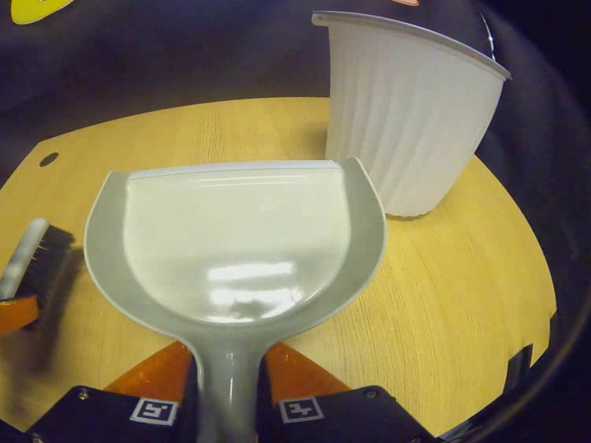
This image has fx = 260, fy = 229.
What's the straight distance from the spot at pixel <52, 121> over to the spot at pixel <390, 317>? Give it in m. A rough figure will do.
Just about 0.72 meters.
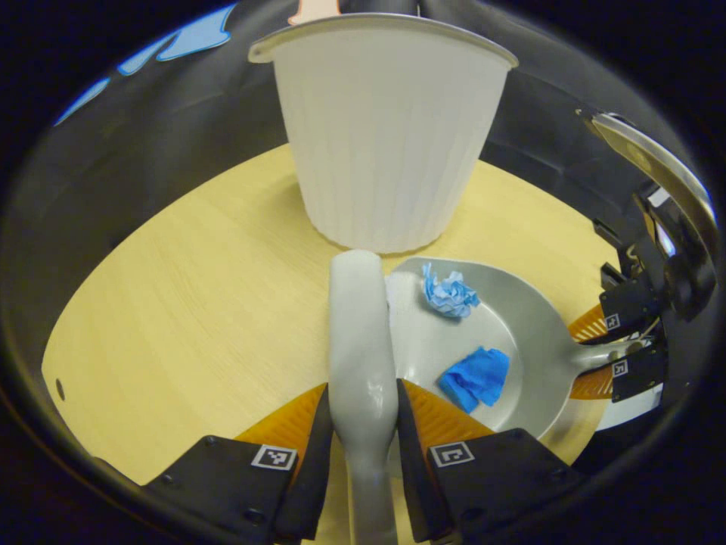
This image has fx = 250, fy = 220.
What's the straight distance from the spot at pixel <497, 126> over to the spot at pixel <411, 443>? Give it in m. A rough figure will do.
Just about 0.69 meters.
